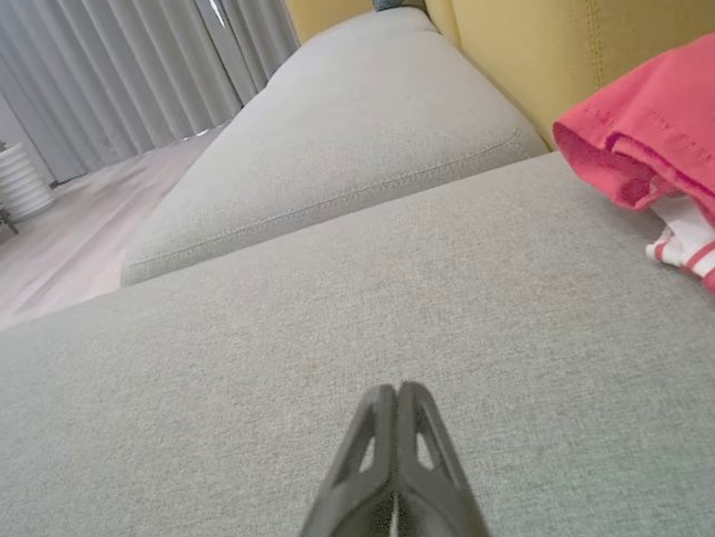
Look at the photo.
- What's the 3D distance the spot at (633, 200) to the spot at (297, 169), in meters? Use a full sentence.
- distance from the spot at (633, 200) to the spot at (297, 169) is roughly 0.496 m
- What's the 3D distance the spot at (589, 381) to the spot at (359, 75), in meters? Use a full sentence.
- distance from the spot at (589, 381) to the spot at (359, 75) is roughly 0.988 m
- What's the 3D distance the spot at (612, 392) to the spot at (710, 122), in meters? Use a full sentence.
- distance from the spot at (612, 392) to the spot at (710, 122) is roughly 0.123 m
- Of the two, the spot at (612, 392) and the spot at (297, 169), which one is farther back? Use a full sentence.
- Given the spot at (612, 392) and the spot at (297, 169), the farther one from the lens is the spot at (297, 169).
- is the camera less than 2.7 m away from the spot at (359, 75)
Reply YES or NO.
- YES
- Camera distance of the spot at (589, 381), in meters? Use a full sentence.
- The distance from the camera to the spot at (589, 381) is 0.192 m.
